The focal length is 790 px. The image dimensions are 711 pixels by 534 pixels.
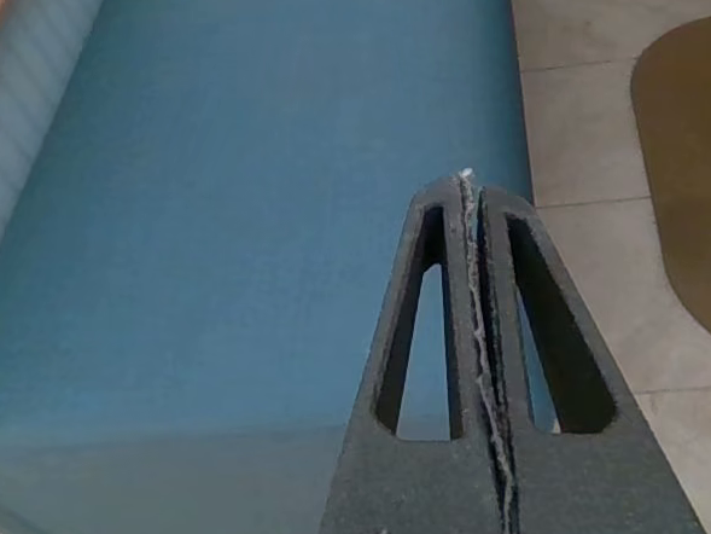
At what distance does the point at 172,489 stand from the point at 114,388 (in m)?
0.125

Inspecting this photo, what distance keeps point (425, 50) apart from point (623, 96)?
2.153 ft

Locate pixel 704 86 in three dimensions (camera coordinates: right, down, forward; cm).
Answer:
(59.8, -30.9, 131.2)

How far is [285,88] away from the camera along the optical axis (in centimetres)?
82.9

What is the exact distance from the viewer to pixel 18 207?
815mm

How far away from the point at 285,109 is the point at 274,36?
12.6 centimetres

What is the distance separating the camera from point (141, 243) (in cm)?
74.2

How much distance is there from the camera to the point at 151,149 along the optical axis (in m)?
0.819

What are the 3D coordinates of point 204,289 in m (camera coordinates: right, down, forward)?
(-0.129, 0.018, 0.693)

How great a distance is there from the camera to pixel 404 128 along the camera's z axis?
758 millimetres

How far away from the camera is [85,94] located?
2.969 ft

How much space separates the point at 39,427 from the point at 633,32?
122.7 cm

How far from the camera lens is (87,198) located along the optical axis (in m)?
0.798

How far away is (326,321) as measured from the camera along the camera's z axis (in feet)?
2.120

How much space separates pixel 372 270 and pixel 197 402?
6.93 inches

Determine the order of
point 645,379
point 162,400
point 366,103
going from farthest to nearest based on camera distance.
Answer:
point 645,379, point 366,103, point 162,400

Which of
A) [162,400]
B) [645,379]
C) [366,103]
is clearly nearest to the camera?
[162,400]

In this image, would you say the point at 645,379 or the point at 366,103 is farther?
the point at 645,379

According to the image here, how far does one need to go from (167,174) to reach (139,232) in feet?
0.237

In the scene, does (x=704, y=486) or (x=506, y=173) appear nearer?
(x=506, y=173)

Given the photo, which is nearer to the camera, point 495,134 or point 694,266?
point 495,134

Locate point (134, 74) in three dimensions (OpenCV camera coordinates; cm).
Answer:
(-25.0, -22.0, 90.5)

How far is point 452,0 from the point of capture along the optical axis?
85.7 centimetres
